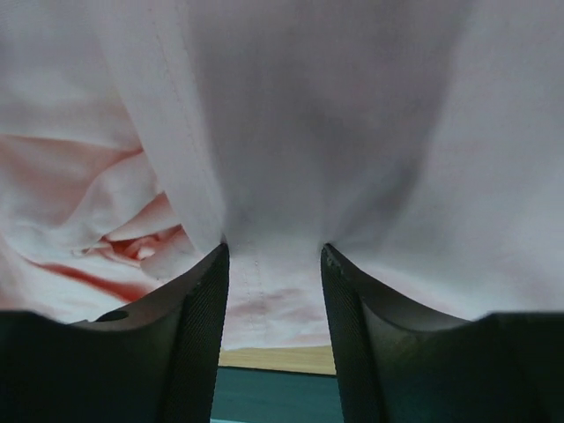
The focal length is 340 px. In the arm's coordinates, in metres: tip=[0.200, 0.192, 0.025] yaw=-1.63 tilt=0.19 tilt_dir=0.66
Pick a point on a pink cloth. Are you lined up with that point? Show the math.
Pink cloth: pixel (390, 131)
Spot straight below the gripper: (276, 254)
Gap right in the image ~ 0.036 m
Gap up in the image ~ 0.062 m
Image right, in the arm's axes = (cos(yaw), sin(yaw)) = (cos(-1.63), sin(-1.63)) = (-0.059, -0.998)
Image up, in the arm's axes = (-sin(yaw), cos(yaw)) = (0.998, -0.059)
Move = gap right * image right + gap up * image up = 0.036 * (-0.059, -0.998) + 0.062 * (0.998, -0.059) = (0.060, -0.040) m
Goal = tip + move = (0.200, 0.192) + (0.060, -0.040) = (0.260, 0.152) m
Distance to move = sqrt(0.060**2 + (-0.040)**2) = 0.072 m
Lined up (within 0.02 m)? 0.072 >= 0.02, so no
